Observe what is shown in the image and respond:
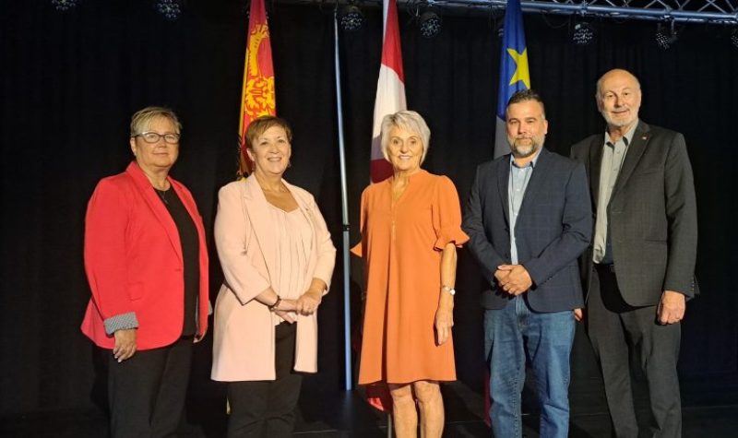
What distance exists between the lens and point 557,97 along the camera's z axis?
5066 millimetres

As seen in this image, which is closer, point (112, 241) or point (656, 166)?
point (112, 241)

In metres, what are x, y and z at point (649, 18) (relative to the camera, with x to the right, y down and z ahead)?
(2.12, -1.51, 4.67)

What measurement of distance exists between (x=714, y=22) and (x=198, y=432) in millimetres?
4717

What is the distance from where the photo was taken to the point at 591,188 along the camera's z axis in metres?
2.72

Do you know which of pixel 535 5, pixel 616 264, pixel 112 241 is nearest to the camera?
pixel 112 241

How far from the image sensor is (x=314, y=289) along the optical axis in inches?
97.2

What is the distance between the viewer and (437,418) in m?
2.53

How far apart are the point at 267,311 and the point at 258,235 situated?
290 millimetres

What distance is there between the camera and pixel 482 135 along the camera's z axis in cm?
491

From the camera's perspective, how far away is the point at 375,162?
11.5ft

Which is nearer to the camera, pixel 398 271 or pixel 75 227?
pixel 398 271

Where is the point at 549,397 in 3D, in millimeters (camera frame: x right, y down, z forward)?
(703, 698, 2412)

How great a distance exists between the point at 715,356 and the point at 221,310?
15.1 ft

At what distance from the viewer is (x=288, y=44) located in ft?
14.9

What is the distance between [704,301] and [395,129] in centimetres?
398

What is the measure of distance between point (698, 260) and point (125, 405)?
475 cm

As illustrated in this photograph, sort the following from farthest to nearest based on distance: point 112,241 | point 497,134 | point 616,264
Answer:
point 497,134 > point 616,264 > point 112,241

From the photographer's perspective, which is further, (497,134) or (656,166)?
(497,134)

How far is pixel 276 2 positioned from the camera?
4.49 metres

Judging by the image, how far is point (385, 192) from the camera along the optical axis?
104 inches

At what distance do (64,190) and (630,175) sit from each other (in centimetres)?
344

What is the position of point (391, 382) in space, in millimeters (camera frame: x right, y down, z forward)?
(90, 654, 2477)
